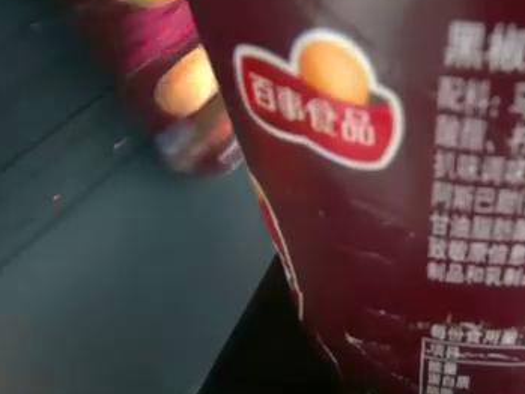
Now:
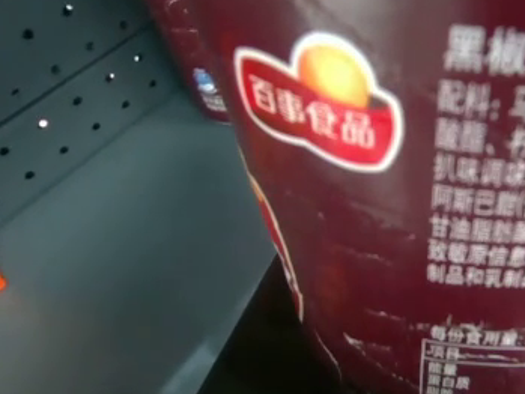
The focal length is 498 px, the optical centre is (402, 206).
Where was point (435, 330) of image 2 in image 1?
on the gripper
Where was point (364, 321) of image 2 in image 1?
on the gripper
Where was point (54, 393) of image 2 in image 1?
out of view
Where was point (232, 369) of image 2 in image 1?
on the gripper
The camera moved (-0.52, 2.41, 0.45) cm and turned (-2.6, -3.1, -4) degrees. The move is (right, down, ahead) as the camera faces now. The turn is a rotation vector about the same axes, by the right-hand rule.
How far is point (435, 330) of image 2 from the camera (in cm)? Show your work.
Match in image 1: it moves with the camera, so can't triangulate
Depth by eye ≈ 5.3 cm
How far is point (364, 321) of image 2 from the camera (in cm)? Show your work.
Match in image 1: it moves with the camera, so can't triangulate
Depth by eye ≈ 5.6 cm
